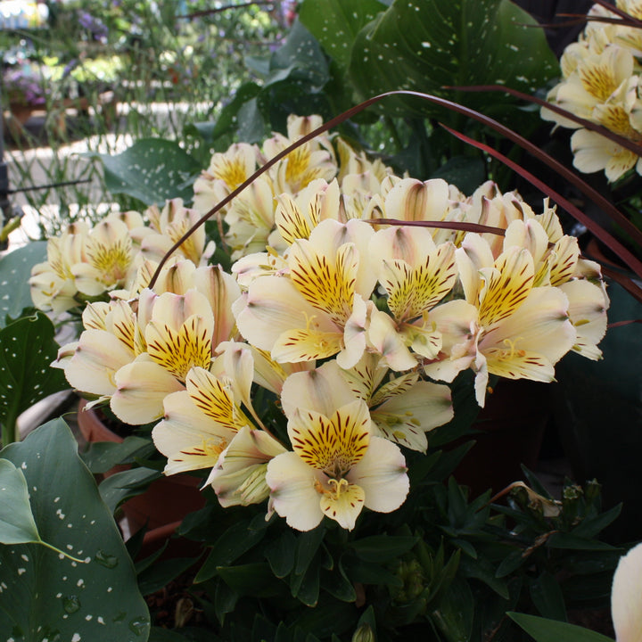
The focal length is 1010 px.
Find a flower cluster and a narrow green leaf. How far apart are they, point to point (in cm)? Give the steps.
Flower cluster: pixel (333, 328), depth ≈ 45.6 cm
Narrow green leaf: pixel (229, 548), depth ≈ 48.4 cm
Offset in the image plane ≈ 11.7 cm
Depth offset = 48.4 − 45.6 = 2.8 cm
Straight-line distance = √(offset in the image plane² + depth offset²) = √(11.7² + 2.8²) = 12.0 cm
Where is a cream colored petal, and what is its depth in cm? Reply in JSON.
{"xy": [271, 311], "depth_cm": 44.1}
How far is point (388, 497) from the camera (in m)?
0.427
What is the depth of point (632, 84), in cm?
63.3
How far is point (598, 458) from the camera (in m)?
0.646
